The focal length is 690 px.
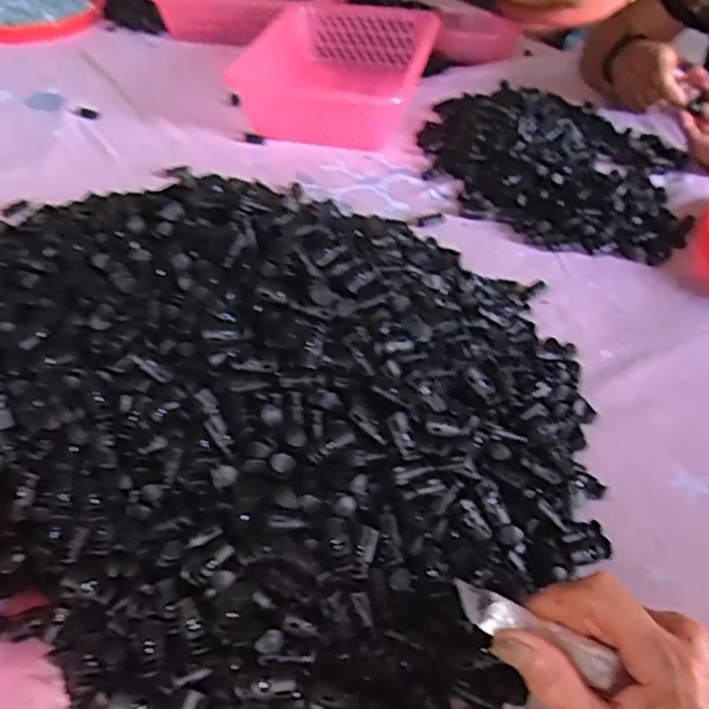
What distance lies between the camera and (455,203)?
28.66 inches

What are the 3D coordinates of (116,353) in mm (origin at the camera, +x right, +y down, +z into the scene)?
(-143, 0, 417)

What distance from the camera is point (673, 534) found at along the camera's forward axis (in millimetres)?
412

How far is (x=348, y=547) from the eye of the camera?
13.59 inches

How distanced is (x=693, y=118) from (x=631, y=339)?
388 millimetres

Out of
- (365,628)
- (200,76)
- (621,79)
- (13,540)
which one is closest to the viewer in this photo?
(365,628)

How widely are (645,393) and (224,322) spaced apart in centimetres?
30.5

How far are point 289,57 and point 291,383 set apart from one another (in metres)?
0.750

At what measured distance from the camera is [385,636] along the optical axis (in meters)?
0.340

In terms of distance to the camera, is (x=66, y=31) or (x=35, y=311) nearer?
(x=35, y=311)

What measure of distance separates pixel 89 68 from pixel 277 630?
968mm

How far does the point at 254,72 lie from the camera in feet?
2.796

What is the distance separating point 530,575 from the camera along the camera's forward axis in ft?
1.233

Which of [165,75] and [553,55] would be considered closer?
[165,75]

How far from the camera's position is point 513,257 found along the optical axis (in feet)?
2.178

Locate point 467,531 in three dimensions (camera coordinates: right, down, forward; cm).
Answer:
(6.3, 9.9, 38.2)

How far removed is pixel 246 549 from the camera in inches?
13.77

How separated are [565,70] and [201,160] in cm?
64.9

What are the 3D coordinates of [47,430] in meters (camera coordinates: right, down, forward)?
(-0.174, 0.043, 0.393)

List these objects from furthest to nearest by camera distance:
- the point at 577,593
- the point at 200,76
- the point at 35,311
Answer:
the point at 200,76, the point at 35,311, the point at 577,593

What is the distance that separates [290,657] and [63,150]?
693mm

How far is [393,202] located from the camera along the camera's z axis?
74.1 centimetres

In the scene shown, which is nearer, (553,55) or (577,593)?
(577,593)
